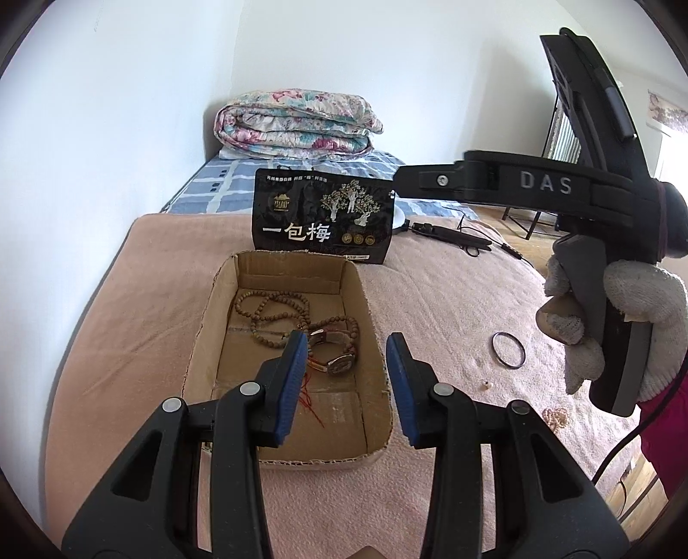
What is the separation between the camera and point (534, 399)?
0.27 meters

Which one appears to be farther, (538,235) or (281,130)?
(538,235)

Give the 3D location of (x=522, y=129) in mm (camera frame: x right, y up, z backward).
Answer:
(1516, 1216, -1660)

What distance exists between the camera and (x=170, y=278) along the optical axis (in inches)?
14.12

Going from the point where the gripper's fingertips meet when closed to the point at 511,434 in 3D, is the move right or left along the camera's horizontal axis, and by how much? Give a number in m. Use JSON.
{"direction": "right", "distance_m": 0.051}

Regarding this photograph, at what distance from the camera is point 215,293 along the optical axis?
277 millimetres

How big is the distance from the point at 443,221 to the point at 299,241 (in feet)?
1.47

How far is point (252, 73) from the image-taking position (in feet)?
3.74

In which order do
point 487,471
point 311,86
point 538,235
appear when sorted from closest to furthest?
point 487,471 → point 311,86 → point 538,235

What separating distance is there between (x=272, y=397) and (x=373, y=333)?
7.72 inches

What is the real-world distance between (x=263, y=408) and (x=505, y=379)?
354 millimetres

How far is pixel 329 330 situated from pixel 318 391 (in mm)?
77

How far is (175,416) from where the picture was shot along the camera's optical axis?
0.06 metres

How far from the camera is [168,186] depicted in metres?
0.63

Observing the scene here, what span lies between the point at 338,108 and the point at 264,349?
1042mm

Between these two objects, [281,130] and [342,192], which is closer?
[342,192]

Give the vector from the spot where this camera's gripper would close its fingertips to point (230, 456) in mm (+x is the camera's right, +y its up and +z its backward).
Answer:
(-29, -13, 79)

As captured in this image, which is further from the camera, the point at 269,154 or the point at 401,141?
the point at 401,141

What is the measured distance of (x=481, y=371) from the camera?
1.023ft

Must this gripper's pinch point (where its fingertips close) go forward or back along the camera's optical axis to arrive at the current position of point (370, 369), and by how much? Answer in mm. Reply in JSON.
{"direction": "forward", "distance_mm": 122}

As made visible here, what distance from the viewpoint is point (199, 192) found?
27.11 inches

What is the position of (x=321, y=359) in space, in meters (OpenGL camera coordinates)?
(-0.027, -0.100, -0.293)

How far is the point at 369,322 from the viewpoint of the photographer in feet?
0.92

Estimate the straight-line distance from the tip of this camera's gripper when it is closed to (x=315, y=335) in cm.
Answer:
18.1

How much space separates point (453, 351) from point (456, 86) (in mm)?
1877

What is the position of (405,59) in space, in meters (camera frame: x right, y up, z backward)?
(0.383, 1.342, -1.258)

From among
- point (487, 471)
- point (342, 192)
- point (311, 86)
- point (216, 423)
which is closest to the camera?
point (216, 423)
